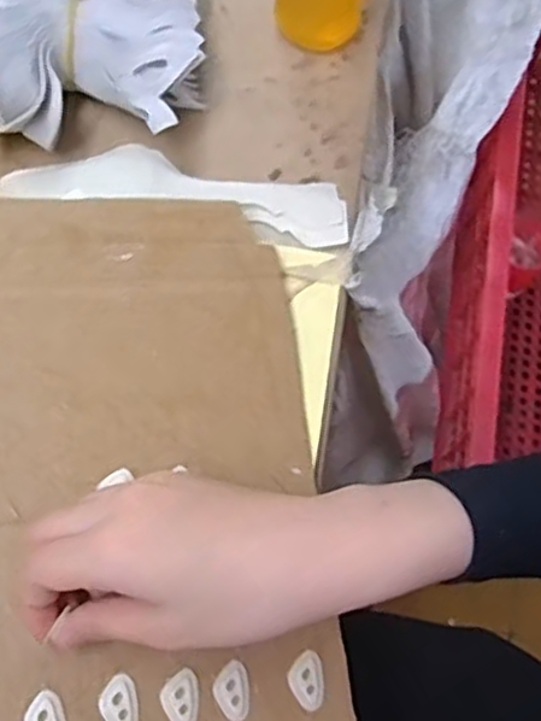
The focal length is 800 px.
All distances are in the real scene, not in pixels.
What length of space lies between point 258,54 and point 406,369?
0.833 feet

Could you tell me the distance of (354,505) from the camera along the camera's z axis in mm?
312

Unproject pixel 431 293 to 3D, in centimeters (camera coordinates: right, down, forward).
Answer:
(17.2, -7.0, 87.6)

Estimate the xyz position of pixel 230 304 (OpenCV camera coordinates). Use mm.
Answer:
(-21, -28, 415)

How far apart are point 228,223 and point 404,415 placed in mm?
403

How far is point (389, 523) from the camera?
0.998 ft

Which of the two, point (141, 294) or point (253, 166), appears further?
point (253, 166)

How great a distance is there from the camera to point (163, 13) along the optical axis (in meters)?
0.449

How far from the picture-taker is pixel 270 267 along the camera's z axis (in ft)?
1.412

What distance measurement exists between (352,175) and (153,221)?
5.02 inches

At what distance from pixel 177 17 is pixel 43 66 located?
78 millimetres

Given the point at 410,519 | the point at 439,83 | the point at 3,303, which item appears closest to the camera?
the point at 410,519

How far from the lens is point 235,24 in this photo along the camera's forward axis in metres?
0.504

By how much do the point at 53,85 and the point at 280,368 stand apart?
7.62 inches

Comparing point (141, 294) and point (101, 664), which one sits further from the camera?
point (141, 294)

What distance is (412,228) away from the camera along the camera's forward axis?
0.698m

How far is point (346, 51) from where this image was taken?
19.70 inches

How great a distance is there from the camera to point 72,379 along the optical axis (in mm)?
379

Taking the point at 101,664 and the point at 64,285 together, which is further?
the point at 64,285

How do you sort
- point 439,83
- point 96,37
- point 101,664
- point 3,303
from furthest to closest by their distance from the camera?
point 439,83 → point 96,37 → point 3,303 → point 101,664

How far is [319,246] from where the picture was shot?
453 millimetres

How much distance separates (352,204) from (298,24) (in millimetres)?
111

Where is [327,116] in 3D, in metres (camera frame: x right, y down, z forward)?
(0.032, -0.142, 0.486)
